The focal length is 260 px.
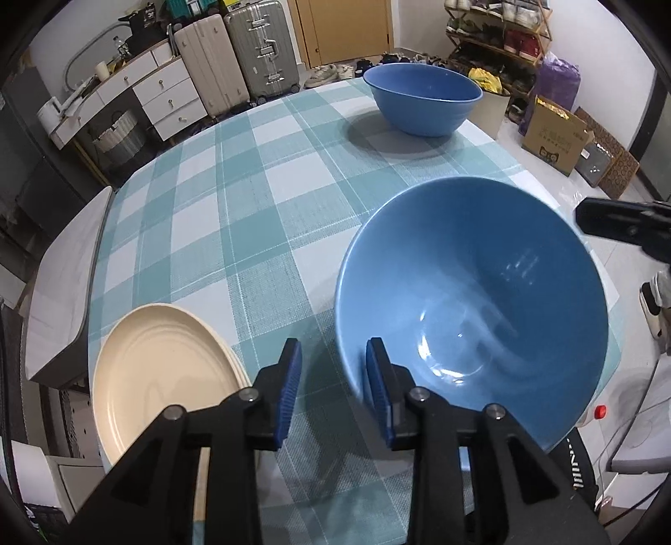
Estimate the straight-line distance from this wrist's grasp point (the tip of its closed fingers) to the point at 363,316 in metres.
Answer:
0.022

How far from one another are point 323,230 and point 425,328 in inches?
5.60

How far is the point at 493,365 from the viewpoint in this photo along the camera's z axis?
15.4cm

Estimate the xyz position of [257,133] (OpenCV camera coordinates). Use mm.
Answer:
(-130, -249, 380)

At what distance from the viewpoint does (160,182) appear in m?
0.368

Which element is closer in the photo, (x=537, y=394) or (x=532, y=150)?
(x=537, y=394)

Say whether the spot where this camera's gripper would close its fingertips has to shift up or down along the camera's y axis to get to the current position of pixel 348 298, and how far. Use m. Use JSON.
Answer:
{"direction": "up", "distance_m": 0.025}

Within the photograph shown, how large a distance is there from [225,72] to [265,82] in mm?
272

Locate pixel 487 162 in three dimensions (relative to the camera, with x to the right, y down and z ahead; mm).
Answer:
(215, -161, 285)

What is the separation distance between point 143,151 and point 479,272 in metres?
1.941

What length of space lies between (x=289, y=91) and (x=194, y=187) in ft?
4.976

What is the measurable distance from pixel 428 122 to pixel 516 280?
22.6 cm

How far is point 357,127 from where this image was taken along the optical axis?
34.7 cm

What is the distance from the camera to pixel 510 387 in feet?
0.445

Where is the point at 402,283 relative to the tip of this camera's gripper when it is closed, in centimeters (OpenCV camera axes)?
(4.7, -3.1, 3.7)

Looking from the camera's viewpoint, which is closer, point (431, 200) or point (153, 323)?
point (431, 200)

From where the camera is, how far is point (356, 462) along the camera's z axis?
161 millimetres

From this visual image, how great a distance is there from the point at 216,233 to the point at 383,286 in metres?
0.220

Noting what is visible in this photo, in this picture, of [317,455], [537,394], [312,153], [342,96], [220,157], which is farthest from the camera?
[342,96]

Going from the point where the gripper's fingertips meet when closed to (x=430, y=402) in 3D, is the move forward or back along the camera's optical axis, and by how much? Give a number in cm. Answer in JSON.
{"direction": "back", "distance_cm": 6.1}

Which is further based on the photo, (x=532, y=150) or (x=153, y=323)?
(x=532, y=150)

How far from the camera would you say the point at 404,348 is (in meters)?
0.163

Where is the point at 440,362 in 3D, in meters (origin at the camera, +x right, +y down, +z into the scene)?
(0.077, 0.060, 0.167)

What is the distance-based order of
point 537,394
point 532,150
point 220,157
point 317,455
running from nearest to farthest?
1. point 537,394
2. point 317,455
3. point 220,157
4. point 532,150

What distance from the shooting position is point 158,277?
26.6 cm

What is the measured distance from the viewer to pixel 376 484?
0.149m

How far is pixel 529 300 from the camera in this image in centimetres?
15.1
